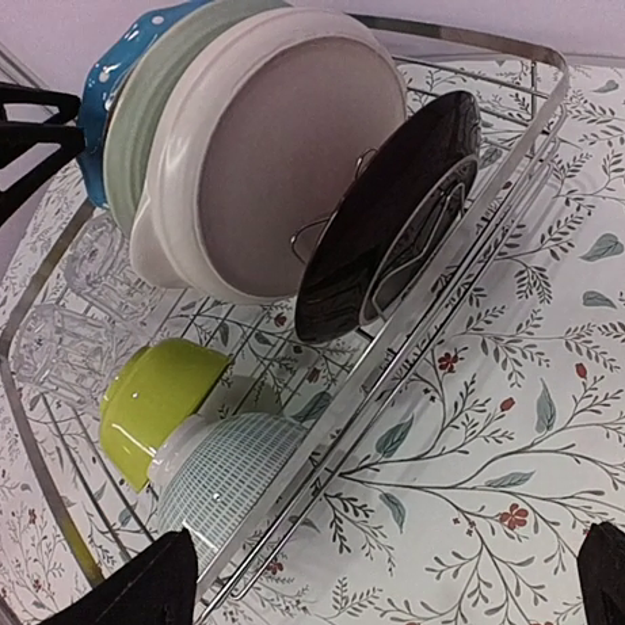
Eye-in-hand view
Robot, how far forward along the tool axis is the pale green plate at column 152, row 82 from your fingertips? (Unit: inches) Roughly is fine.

The fingertips would draw level with the pale green plate at column 152, row 82 after a forward move of 7 in.

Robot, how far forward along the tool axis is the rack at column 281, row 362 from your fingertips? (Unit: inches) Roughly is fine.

The fingertips would draw level with the rack at column 281, row 362 after a forward move of 9 in.

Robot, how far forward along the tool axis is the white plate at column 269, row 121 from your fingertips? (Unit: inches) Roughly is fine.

The fingertips would draw level with the white plate at column 269, row 121 after a forward move of 6 in.

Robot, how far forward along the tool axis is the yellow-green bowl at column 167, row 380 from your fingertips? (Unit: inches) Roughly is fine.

The fingertips would draw level with the yellow-green bowl at column 167, row 380 after a forward move of 6 in.

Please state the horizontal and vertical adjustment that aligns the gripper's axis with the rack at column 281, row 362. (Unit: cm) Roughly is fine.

The sideways and vertical offset from the gripper's axis to the rack at column 281, row 362 is 7 cm left and 8 cm down.

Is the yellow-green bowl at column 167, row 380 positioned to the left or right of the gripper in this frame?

To reach the yellow-green bowl at column 167, row 380, the hand has to go left.

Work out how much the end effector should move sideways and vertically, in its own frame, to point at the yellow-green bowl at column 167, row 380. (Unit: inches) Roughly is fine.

To center the yellow-green bowl at column 167, row 380 on the tool axis, the gripper moves 5 in left and 2 in down.

